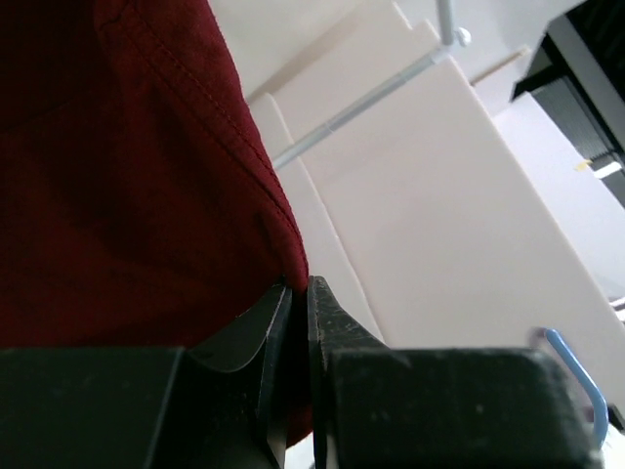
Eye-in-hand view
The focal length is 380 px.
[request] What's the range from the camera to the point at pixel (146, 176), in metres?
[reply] 0.150
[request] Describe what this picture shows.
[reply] A dark red cloth with a stitched edge hangs close to the camera above black gripper fingers, with white panels and a metal rod behind it.
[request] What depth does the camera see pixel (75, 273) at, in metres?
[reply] 0.158
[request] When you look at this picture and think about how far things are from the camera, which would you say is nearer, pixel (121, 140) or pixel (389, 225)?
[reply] pixel (121, 140)
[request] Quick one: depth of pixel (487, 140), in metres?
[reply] 0.727
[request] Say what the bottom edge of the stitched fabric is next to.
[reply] The black gripper fingers
